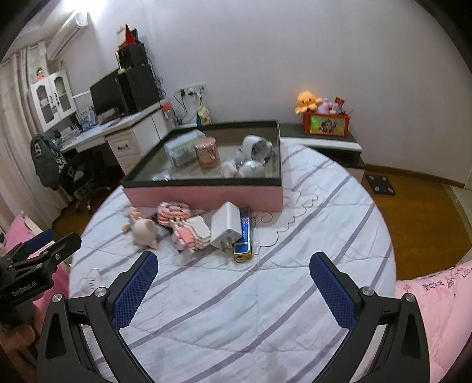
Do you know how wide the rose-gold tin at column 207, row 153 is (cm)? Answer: ~4.4 centimetres
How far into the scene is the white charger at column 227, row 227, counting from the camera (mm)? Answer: ~211 millimetres
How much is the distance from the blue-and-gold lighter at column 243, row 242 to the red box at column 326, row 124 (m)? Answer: ~1.167 metres
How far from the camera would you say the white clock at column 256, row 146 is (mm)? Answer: ~331 millimetres
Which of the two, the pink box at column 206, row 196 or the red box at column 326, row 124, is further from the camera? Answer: The red box
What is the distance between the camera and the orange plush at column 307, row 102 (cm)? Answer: ~99.7 centimetres
